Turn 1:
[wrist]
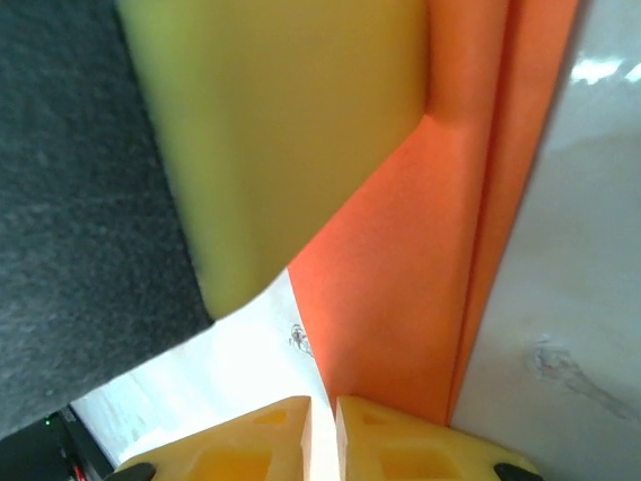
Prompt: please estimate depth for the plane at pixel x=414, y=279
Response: 7 cm

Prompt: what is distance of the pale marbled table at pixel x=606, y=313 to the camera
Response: 5 cm

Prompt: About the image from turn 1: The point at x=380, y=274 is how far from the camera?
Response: 7 cm

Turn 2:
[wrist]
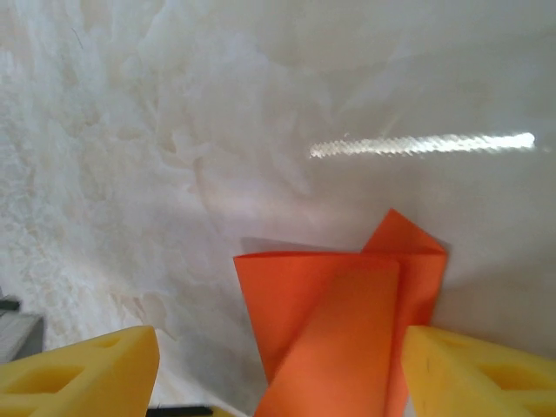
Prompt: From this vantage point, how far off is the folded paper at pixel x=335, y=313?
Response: 10 cm

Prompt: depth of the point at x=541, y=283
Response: 7 cm

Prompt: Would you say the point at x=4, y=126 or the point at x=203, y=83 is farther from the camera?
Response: The point at x=4, y=126

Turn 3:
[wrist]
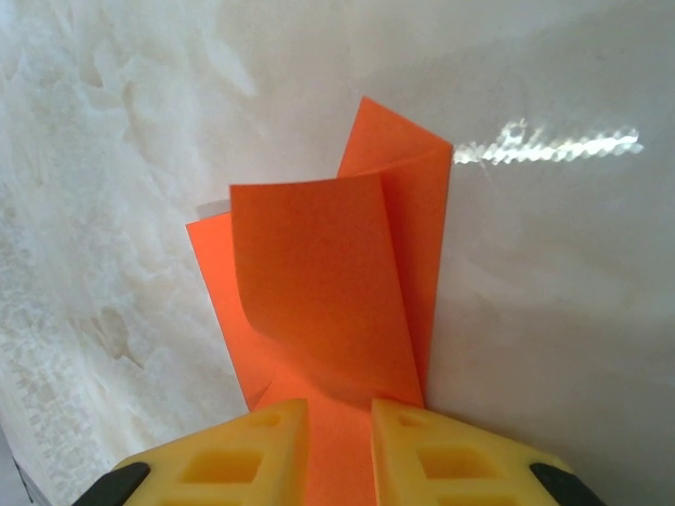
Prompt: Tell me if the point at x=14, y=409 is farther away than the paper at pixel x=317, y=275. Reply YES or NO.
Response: YES

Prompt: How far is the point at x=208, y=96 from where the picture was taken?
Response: 10 cm

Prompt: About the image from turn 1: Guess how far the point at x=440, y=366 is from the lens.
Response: 7 cm

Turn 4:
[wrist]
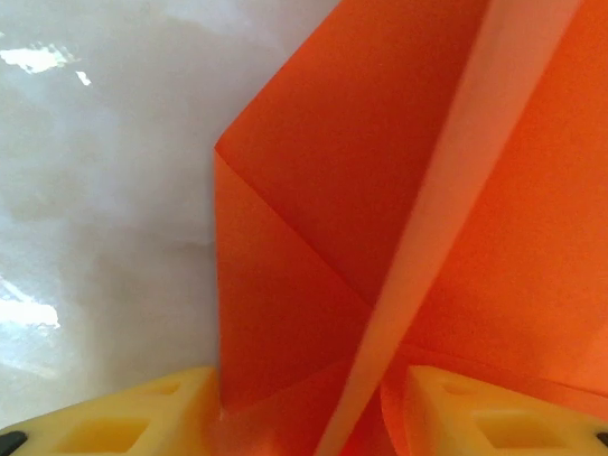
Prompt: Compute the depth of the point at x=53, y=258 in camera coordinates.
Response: 8 cm

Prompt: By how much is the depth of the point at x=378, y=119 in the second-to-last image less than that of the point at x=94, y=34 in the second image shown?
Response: 9 cm

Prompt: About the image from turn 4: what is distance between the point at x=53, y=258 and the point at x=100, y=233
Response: 1 cm

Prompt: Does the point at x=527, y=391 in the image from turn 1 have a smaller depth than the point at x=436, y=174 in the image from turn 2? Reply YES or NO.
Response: YES

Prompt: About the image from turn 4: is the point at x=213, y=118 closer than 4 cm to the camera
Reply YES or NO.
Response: NO

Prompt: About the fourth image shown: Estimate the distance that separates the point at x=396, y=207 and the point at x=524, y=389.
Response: 6 cm

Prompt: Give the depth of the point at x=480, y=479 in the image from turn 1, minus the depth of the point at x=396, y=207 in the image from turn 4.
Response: -3 cm

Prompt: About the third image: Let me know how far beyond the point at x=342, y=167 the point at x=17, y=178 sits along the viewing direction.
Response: 13 cm

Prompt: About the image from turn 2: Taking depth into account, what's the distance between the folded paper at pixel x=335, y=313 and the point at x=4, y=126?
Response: 35 cm

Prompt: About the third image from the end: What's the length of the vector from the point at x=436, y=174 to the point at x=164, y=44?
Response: 11 cm

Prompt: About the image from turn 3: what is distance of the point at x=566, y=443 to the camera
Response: 7 cm

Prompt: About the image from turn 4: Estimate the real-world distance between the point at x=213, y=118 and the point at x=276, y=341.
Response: 5 cm

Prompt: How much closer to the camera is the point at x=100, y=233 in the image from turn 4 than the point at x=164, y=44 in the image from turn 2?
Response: 6 cm

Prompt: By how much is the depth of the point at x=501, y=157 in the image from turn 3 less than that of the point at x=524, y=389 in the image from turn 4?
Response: 4 cm

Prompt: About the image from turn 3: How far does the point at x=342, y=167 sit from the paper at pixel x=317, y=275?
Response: 2 cm

